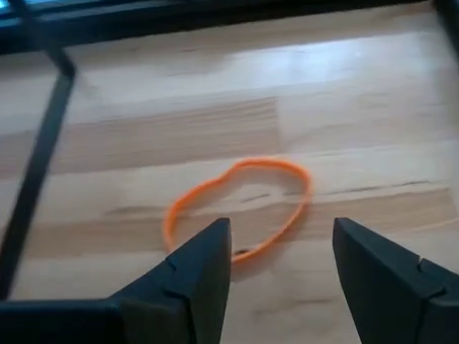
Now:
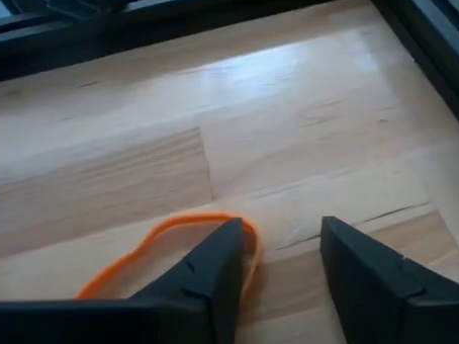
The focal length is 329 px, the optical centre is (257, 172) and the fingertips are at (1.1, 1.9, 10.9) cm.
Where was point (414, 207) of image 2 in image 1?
[430, 184]
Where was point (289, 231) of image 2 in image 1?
[334, 186]
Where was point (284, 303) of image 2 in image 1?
[324, 231]
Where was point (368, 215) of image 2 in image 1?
[396, 182]
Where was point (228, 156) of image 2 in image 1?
[295, 122]
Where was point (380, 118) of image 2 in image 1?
[421, 112]
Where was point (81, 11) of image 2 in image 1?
out of view
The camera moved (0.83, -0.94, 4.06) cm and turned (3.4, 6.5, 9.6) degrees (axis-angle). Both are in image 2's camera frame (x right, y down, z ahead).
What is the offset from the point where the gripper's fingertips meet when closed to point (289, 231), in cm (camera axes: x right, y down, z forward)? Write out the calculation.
In image 1: (334, 186)
Lens distortion: small
Without the rotation = (334, 186) rotated by (-3.4, -6.5, -9.6) degrees = (299, 195)
Shift in y = 195 - 231 = -36 px
Pixels from centre = 195 - 172 = 23 px
Depth = (focal length * move down - pixels from centre * move ahead) / shift = (329 * (-0.94) - 23 * 4.06) / (-36) = (-309.26 - 93.38) / (-36) = -402.64 / (-36) = 11.2 cm
Right of the camera = (x - centre x) * depth / focal length = (289 - 257) * 11.2 / 329 = 1.1 cm
Down from the camera = (y - centre y) * depth / focal length = (231 - 172) * 11.2 / 329 = 2.0 cm
From the fingertips = (right, down, depth) - fingertips = (1.1, 2.0, 11.2) - (1.1, 1.9, 10.9) = (0.0, 0.1, 0.3) cm
Would the fingertips close on that exact spot? yes
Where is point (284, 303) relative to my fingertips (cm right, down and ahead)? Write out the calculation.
In image 1: (324, 231)
Lens distortion: small
Without the rotation = (324, 231) rotated by (-3.4, -6.5, -9.6) degrees = (297, 241)
Shift in y = 241 - 303 = -62 px
Pixels from centre = 241 - 172 = 69 px
Depth = (focal length * move down - pixels from centre * move ahead) / shift = (329 * (-0.94) - 69 * 4.06) / (-62) = (-309.26 - 280.14) / (-62) = -589.4 / (-62) = 9.5 cm
Right of the camera = (x - centre x) * depth / focal length = (284 - 257) * 9.5 / 329 = 0.8 cm
Down from the camera = (y - centre y) * depth / focal length = (303 - 172) * 9.5 / 329 = 3.8 cm
From the fingertips = (right, down, depth) - fingertips = (0.8, 3.8, 9.5) - (1.1, 1.9, 10.9) = (-0.3, 1.9, -1.4) cm
Would the fingertips close on that exact spot? maybe
